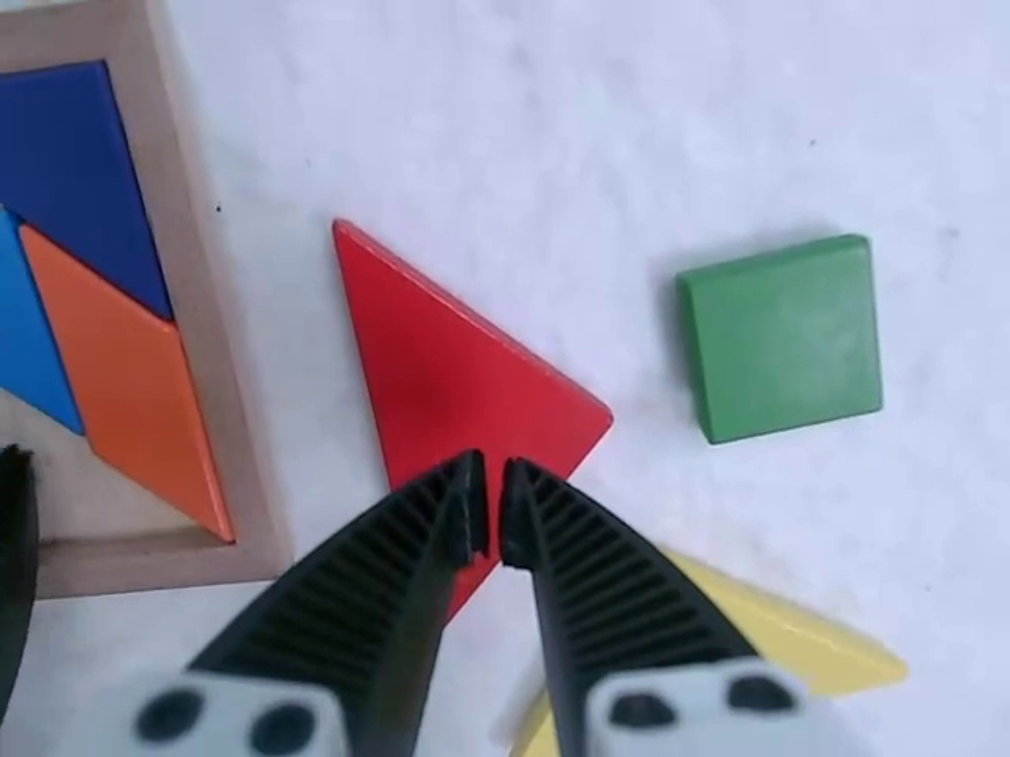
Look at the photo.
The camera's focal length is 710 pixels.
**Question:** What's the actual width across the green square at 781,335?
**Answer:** approx. 3.6 centimeters

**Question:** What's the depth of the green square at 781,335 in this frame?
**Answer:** approx. 13.9 centimeters

